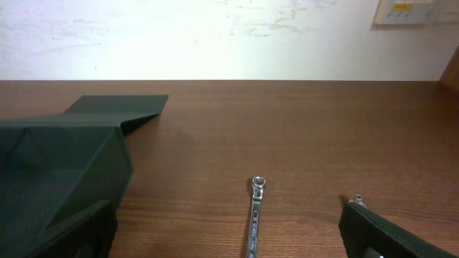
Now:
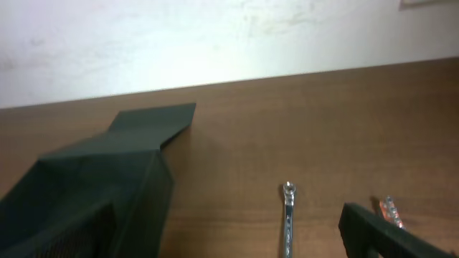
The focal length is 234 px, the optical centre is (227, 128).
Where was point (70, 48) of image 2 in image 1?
[33, 20]
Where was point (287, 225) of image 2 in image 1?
[253, 219]
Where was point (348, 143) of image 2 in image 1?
[320, 145]
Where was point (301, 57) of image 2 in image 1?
[279, 63]
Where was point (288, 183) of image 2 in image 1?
[258, 177]
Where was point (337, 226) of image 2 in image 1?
[306, 222]
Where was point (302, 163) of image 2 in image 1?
[273, 159]
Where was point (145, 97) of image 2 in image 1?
[113, 85]
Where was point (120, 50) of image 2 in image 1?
[92, 31]
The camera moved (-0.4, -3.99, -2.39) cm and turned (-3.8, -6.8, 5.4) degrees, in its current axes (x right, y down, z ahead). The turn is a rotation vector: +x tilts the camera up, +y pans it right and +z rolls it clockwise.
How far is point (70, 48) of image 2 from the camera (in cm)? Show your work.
Same point in image 1: (33, 20)
Lens distortion: small
Corrected for the turn = (33, 20) rotated by (3.8, 6.8, -5.4) degrees = (62, 28)
Parallax in y = 28 − 48 = -20 px
Pixels from centre = 28 − 128 = -100 px
Depth = (focal length × move down − pixels from centre × move ahead) / parallax = (234 × (-3.99) − (-100) × (-2.39)) / (-20) = (-933.66 − 239) / (-20) = -1172.66 / (-20) = 58.6 cm
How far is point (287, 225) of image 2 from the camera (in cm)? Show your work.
Same point in image 1: (253, 219)
Lens distortion: small
Corrected for the turn = (253, 219) rotated by (3.8, 6.8, -5.4) degrees = (288, 199)
Parallax in y = 199 − 225 = -26 px
Pixels from centre = 199 − 128 = 71 px
Depth = (focal length × move down − pixels from centre × move ahead) / parallax = (234 × (-3.99) − 71 × (-2.39)) / (-26) = (-933.66 − (-169.69)) / (-26) = -763.97 / (-26) = 29.4 cm
